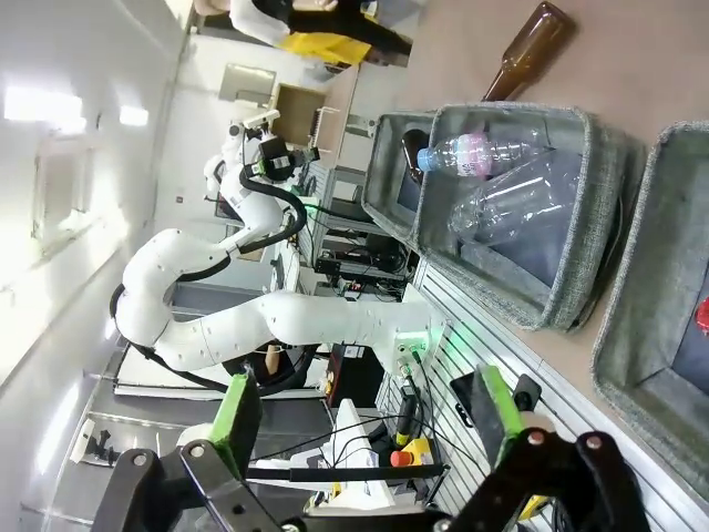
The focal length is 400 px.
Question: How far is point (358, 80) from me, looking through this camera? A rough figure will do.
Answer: 207 cm

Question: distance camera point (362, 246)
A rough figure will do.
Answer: 236 cm

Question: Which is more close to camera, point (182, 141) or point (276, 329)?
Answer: point (276, 329)

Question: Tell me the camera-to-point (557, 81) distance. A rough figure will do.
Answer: 44 cm

